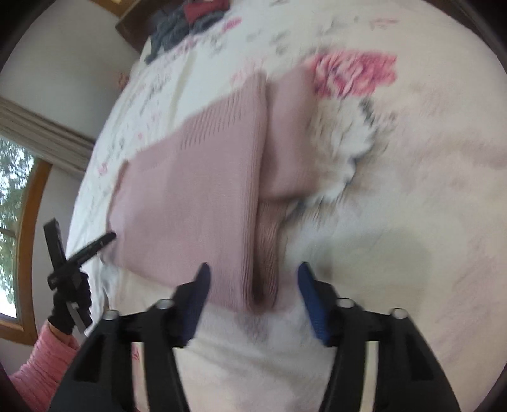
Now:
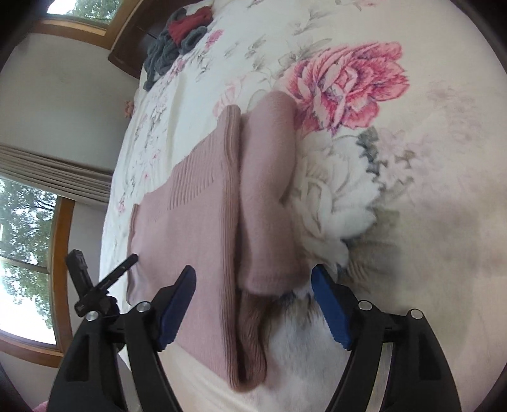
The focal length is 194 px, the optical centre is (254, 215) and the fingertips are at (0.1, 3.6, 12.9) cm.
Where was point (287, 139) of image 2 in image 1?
[310, 97]
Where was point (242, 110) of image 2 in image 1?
[267, 77]
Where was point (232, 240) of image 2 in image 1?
[258, 160]
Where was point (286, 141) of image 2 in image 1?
[310, 97]
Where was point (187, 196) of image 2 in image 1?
[204, 135]
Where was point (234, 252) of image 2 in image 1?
[259, 170]
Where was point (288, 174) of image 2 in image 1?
[309, 117]
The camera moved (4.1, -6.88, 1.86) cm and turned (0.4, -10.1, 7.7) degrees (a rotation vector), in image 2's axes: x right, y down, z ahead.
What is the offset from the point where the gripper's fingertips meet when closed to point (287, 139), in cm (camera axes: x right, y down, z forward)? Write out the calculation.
Same point in image 1: (310, 97)
Lens distortion: too large to triangulate
Estimated depth ≈ 12.5 cm
Right of the camera ≈ 2.3 cm
Down from the camera ≈ -5.2 cm
Offset = (right, down, depth) − fingertips = (2.3, -5.2, 12.5) − (0.1, 3.6, 12.9) = (2.2, -8.8, -0.4) cm
Between the fingers? no
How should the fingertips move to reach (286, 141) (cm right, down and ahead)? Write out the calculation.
Same point in image 1: (310, 97)
Lens distortion: too large to triangulate
Estimated depth ≈ 12.5 cm
Right of the camera ≈ 2.2 cm
Down from the camera ≈ -5.1 cm
Offset = (right, down, depth) − fingertips = (2.2, -5.1, 12.5) − (0.1, 3.6, 12.9) = (2.1, -8.7, -0.4) cm
Between the fingers? no
